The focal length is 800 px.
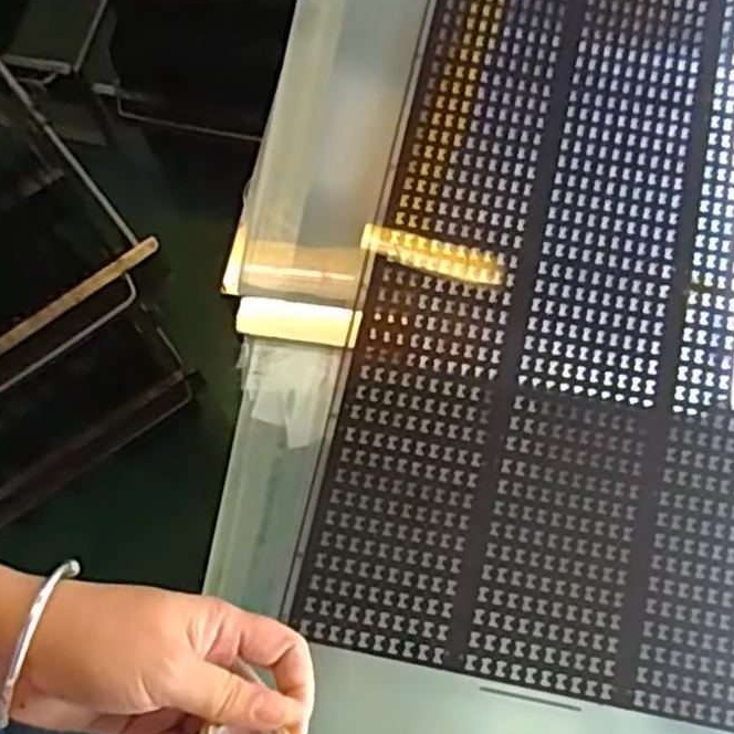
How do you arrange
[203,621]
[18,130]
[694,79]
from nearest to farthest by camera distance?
1. [203,621]
2. [694,79]
3. [18,130]

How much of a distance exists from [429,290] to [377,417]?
10.0 cm

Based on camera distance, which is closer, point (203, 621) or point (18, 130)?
point (203, 621)

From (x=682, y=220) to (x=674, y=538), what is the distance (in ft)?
0.77

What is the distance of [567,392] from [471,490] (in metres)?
0.10

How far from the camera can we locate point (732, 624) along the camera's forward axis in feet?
1.62

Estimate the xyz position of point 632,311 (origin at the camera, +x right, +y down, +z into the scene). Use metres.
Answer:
(0.190, -0.039, 0.567)

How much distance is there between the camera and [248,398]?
0.57m

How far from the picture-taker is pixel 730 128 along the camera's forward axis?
0.62m

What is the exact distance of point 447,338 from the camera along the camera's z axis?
565 mm

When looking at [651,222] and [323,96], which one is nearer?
[651,222]

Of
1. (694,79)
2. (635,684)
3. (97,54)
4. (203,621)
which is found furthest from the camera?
(97,54)

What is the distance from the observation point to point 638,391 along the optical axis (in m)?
0.55

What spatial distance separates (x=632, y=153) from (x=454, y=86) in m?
0.14

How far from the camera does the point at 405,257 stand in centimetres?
58.8

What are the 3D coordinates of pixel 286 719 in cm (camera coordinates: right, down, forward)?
(-3.4, 15.1, 33.3)

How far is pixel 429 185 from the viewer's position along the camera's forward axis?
1.978ft

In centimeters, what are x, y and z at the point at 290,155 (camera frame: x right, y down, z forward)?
(-5.7, -15.9, 63.1)

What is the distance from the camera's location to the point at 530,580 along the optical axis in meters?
0.51

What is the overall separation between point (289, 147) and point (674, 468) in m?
0.37

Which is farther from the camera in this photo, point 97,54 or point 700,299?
point 97,54

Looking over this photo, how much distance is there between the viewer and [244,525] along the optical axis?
1.777ft

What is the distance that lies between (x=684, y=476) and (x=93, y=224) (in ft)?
3.07
